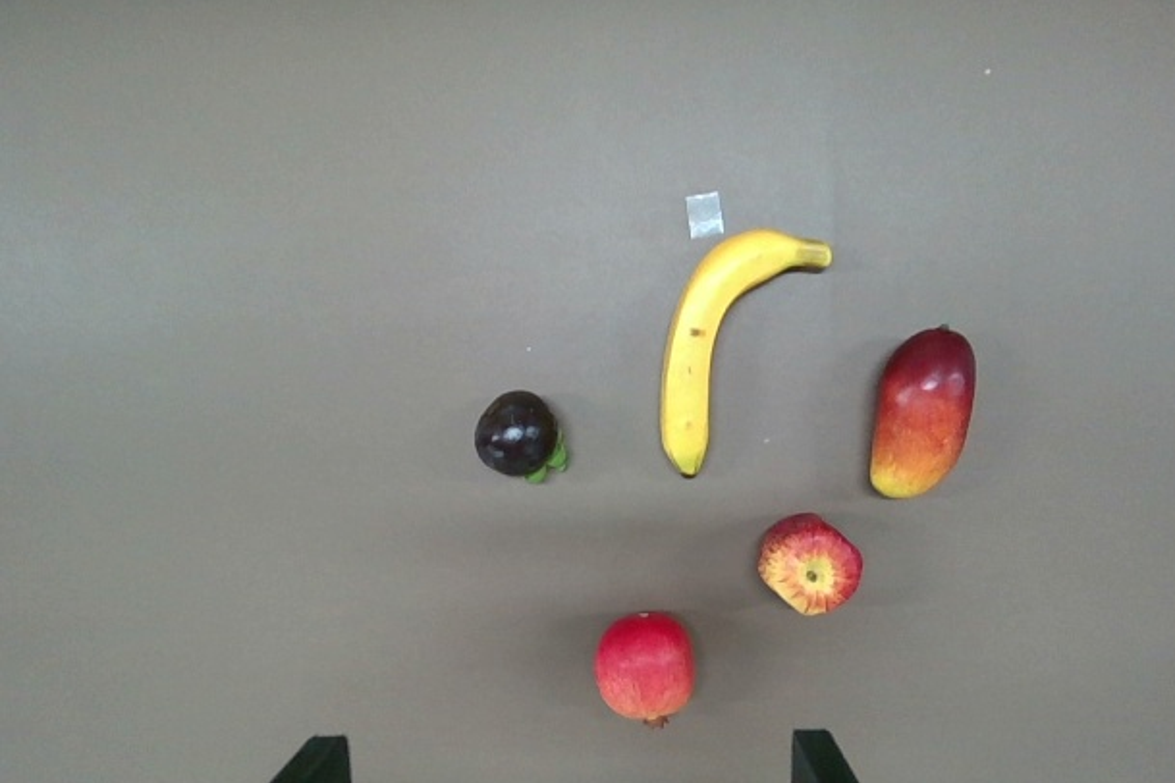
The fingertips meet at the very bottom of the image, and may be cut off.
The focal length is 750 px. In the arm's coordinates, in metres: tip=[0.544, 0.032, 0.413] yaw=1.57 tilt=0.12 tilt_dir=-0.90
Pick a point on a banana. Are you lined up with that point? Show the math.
Banana: at (747, 257)
Spot straight below the gripper: (662, 459)
Gap right in the image ≈ 0.062 m
Gap up in the image ≈ 0.145 m
Image right, in the arm's axes = (cos(yaw), sin(yaw)) = (cos(1.57), sin(1.57)) = (0.001, 1.000)
Image up, in the arm's axes = (-sin(yaw), cos(yaw)) = (-1.000, 0.001)
Move = gap right * image right + gap up * image up = 0.062 * (0.001, 1.000) + 0.145 * (-1.000, 0.001) = (-0.145, 0.062) m
Target = tip + move = (0.544, 0.032) + (-0.145, 0.062) = (0.399, 0.094) m
Distance to move = sqrt((-0.145)^2 + 0.062^2) = 0.158 m
Lined up (within 0.02 m)? 0.158 >= 0.02, so no
